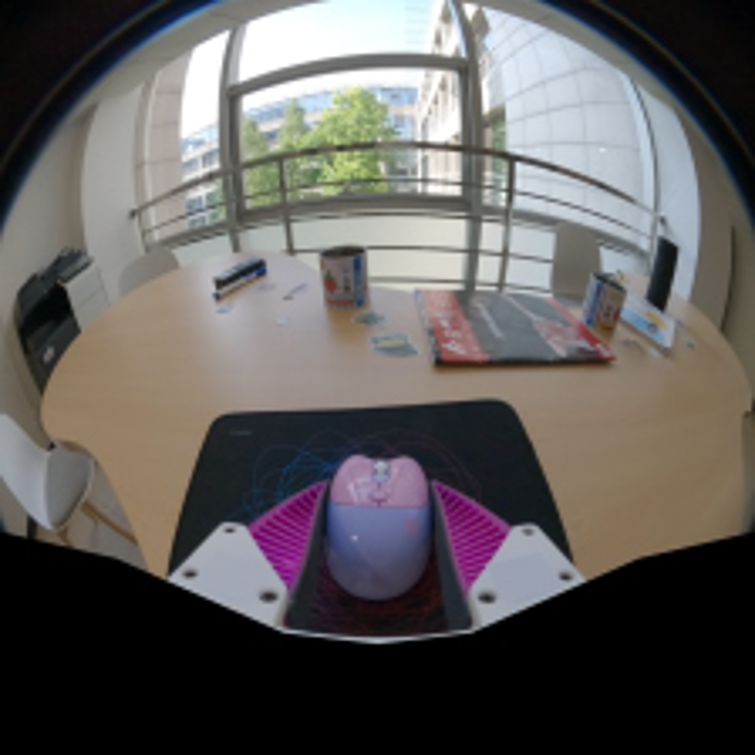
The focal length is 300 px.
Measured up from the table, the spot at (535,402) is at 0.0 inches.
